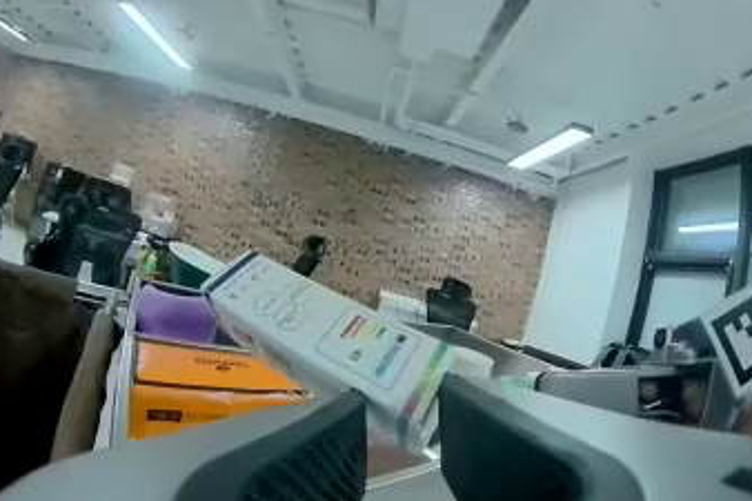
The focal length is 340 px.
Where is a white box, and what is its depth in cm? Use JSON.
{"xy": [325, 335], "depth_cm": 11.3}
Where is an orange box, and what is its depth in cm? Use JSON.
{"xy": [205, 388], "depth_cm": 23.6}
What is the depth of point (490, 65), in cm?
234.3
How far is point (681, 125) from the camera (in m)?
2.179
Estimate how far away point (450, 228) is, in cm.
389.4
